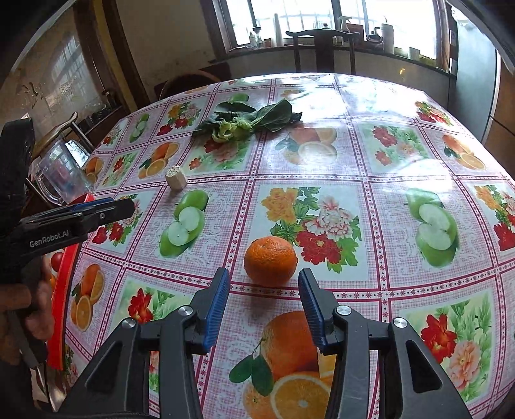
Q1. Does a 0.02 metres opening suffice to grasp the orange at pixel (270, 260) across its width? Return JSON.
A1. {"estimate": false}

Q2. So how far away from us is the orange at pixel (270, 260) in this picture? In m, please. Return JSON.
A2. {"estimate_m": 0.125}

